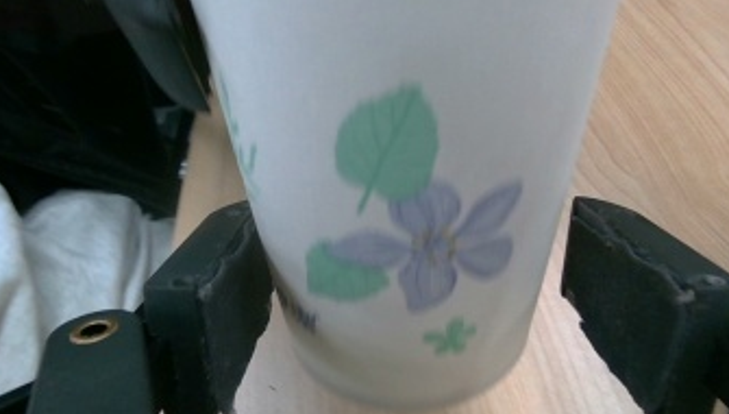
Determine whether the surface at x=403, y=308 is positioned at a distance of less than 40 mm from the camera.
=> nope
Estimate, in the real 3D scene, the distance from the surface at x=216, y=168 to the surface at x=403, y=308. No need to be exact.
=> 260 mm
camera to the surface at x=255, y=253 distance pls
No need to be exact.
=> 86 mm
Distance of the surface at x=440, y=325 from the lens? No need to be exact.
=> 78 mm
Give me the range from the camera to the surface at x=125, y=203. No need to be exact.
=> 334 mm
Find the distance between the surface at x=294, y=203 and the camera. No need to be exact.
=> 67 mm
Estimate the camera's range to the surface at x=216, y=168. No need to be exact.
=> 318 mm
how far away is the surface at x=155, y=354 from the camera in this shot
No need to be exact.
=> 68 mm
